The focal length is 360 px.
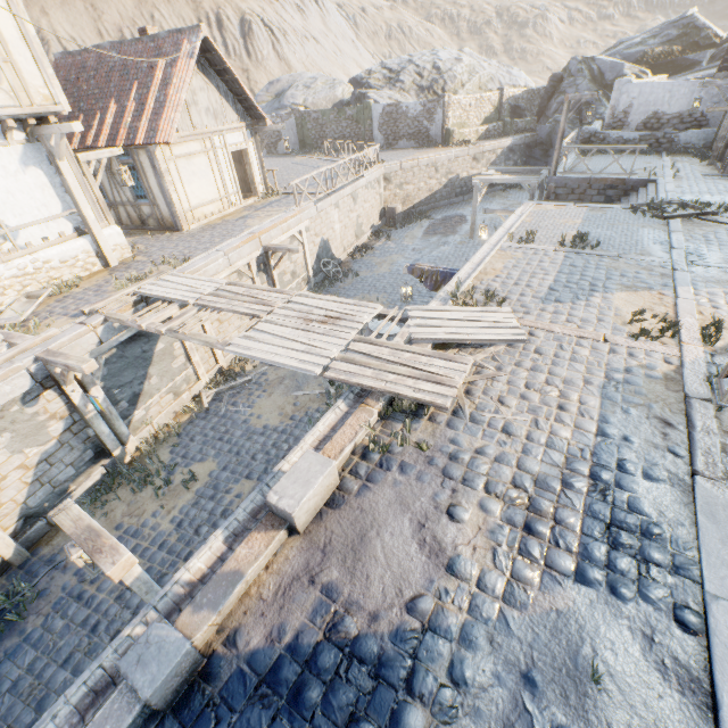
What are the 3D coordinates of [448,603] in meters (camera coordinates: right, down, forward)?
(0.76, 2.15, 3.27)

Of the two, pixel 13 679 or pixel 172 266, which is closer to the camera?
pixel 13 679

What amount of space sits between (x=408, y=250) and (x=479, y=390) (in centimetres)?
1567

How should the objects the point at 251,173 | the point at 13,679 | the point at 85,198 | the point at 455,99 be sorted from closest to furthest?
the point at 13,679 → the point at 85,198 → the point at 251,173 → the point at 455,99

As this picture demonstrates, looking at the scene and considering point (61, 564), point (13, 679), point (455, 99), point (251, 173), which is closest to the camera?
point (13, 679)

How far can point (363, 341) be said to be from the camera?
634 centimetres

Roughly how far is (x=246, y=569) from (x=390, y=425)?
2436mm

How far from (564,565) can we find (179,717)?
3480 millimetres

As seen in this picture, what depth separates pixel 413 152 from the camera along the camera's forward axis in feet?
85.9

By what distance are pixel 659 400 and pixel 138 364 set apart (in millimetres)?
10763

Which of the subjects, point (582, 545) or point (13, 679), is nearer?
point (582, 545)

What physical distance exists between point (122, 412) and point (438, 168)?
79.0 feet

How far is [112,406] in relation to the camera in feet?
28.6

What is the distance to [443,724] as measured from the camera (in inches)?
105

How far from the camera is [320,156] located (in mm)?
28859

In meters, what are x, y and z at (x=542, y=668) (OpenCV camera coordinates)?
(1.40, 2.39, 2.86)

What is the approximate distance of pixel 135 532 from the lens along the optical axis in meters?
7.68

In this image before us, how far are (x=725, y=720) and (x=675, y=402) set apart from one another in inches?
142

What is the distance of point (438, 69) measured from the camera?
33500mm

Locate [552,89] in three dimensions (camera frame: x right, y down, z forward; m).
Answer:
(15.12, -22.06, 29.23)

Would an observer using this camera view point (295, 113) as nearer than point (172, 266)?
No

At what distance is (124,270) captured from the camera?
11.2 metres

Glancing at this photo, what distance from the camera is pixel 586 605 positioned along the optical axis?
317 centimetres
